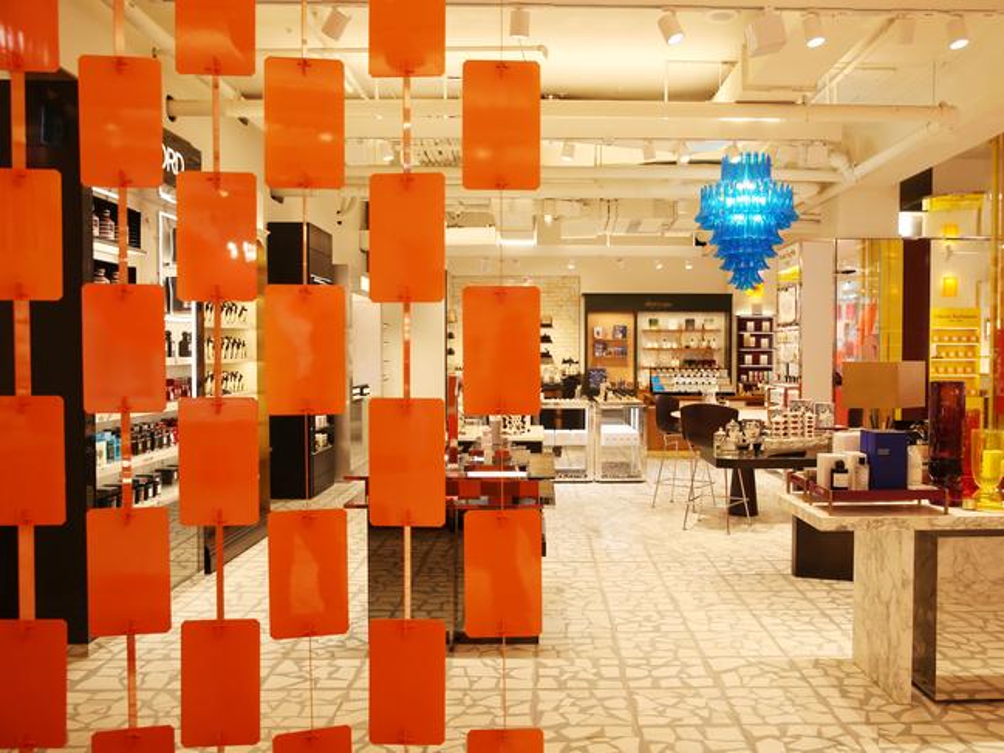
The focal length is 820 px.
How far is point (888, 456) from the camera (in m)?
3.465
